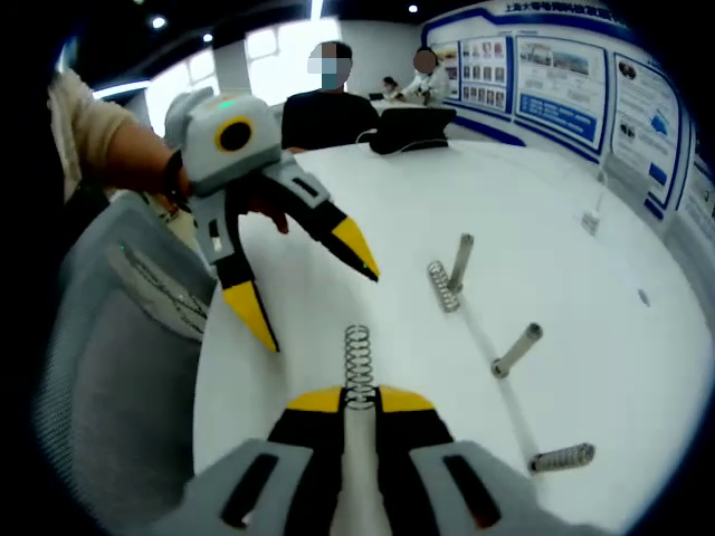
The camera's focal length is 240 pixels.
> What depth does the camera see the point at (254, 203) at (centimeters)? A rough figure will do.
About 20 centimetres
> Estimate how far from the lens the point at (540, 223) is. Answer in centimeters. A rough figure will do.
About 28 centimetres
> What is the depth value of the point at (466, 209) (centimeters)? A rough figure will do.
About 31 centimetres
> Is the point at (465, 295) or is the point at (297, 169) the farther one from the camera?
The point at (465, 295)
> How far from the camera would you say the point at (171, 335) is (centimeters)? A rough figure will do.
About 20 centimetres
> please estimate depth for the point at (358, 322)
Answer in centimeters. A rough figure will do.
About 19 centimetres
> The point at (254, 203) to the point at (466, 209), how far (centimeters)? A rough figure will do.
About 28 centimetres
